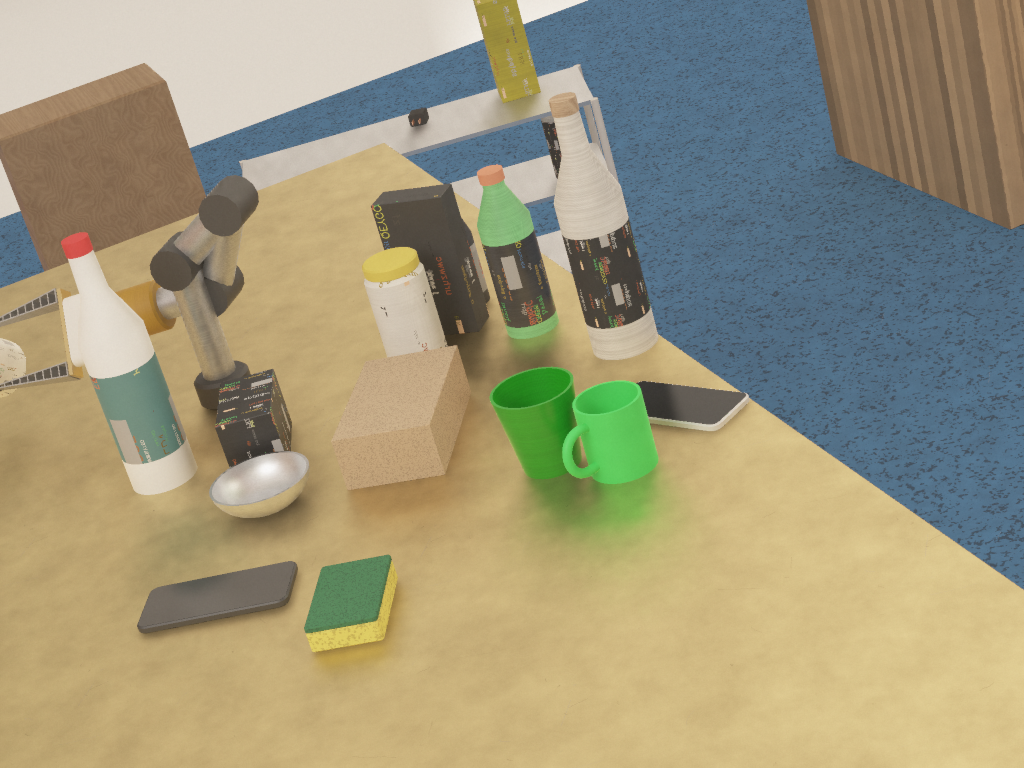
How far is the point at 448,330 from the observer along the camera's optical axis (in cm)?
243.6

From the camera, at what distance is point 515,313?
7.741ft

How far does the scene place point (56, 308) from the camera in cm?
248.7

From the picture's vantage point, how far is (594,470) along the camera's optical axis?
2.002m

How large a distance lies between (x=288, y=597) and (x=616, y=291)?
0.522m

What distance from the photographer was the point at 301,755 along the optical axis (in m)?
1.727

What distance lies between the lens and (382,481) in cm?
213.2

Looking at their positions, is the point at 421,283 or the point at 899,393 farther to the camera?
the point at 899,393

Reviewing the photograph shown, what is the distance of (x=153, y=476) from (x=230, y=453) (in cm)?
10.1

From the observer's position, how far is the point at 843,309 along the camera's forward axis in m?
4.335

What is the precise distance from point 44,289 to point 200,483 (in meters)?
0.829

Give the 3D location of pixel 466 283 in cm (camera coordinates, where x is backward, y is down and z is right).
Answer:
(-239.9, -12.0, -5.4)

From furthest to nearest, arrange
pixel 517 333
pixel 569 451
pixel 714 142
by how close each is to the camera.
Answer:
pixel 714 142 → pixel 517 333 → pixel 569 451

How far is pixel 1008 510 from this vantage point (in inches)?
136.82

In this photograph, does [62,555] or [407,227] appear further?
[407,227]

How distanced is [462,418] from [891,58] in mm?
2735

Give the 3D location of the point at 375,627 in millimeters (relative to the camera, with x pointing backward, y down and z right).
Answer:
(-1851, 224, -125)
